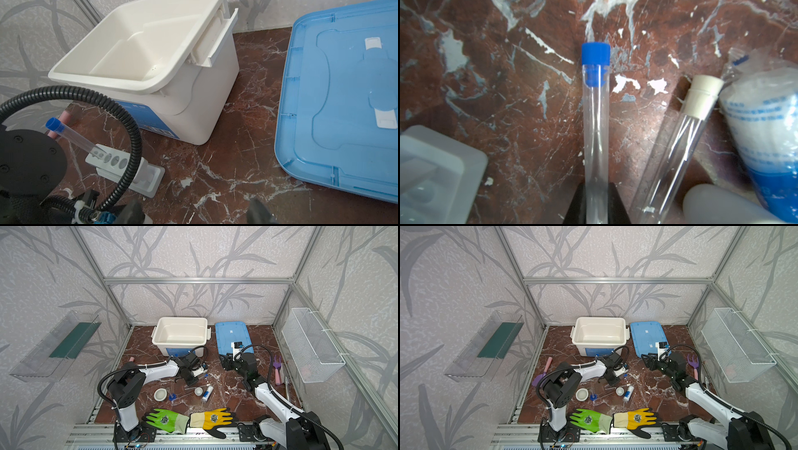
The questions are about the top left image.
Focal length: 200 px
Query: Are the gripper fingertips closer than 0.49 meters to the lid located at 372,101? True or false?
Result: true
